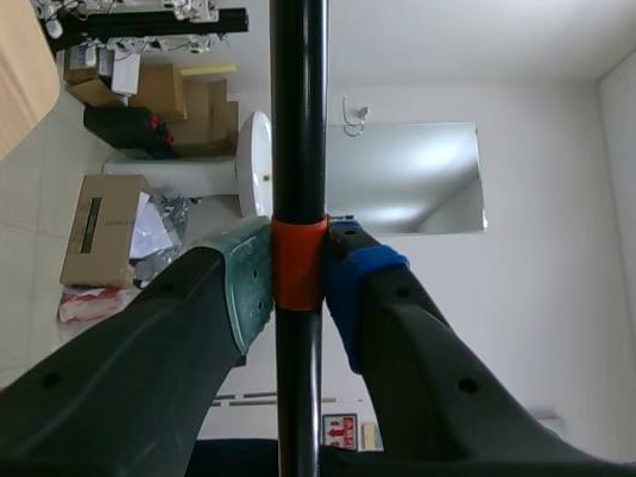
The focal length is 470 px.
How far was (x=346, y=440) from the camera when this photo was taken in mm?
2170

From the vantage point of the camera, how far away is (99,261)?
1.837 m

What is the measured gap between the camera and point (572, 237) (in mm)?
2277

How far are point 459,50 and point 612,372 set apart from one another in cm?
172.4

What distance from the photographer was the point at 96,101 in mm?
1942

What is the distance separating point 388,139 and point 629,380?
66.57 inches

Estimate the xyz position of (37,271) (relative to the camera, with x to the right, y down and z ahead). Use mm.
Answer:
(-984, 116, 1678)

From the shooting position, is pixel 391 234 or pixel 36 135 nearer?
pixel 36 135

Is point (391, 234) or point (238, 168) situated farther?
point (391, 234)

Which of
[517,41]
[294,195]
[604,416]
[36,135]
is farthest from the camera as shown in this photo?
[604,416]

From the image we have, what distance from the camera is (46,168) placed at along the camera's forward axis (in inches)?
68.22

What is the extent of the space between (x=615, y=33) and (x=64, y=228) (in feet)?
7.841

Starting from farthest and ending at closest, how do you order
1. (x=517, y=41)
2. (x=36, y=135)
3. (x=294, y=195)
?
(x=517, y=41) → (x=36, y=135) → (x=294, y=195)

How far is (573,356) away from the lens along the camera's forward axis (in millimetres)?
2226

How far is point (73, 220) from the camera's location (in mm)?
1909

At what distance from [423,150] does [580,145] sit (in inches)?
31.93

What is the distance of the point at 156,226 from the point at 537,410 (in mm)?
1979

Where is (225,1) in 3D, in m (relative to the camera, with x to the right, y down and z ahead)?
(-0.352, -0.901, 1.751)

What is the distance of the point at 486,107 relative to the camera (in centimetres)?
236.5

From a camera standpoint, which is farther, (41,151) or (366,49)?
(366,49)

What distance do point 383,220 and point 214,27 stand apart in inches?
48.54

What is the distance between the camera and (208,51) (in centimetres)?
206.4

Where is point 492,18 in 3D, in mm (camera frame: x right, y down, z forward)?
(703, -885, 1797)
